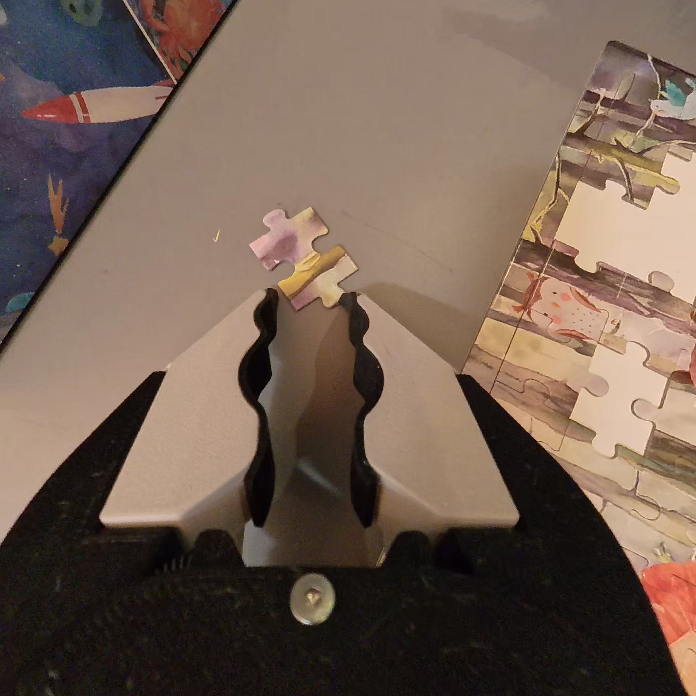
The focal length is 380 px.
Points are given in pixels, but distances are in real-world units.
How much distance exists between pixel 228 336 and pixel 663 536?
0.562 ft

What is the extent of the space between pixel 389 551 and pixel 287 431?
87 millimetres

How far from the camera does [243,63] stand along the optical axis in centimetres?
16.9

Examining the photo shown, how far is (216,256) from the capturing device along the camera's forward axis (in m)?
0.151

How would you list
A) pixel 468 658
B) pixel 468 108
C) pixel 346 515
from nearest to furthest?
pixel 468 658, pixel 346 515, pixel 468 108

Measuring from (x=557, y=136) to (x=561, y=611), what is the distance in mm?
196

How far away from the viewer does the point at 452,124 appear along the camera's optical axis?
177 mm

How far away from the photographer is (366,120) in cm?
17.2

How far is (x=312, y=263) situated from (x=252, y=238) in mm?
27

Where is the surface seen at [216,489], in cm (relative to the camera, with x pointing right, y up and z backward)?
(-2.4, -2.5, -6.6)

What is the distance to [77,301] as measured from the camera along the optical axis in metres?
0.140

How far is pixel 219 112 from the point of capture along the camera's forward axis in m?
0.163

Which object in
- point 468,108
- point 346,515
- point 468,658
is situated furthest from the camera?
point 468,108

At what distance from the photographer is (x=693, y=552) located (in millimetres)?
153

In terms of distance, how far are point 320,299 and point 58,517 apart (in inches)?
4.38

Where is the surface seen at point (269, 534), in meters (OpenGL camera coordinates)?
(-0.029, -0.065, -0.135)

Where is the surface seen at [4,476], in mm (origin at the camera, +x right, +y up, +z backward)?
(-121, -44, -126)

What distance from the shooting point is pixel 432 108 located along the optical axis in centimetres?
17.7

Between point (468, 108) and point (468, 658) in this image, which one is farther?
point (468, 108)

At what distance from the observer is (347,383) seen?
0.149 meters

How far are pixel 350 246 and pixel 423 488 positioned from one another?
0.113 m

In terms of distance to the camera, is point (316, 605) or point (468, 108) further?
point (468, 108)
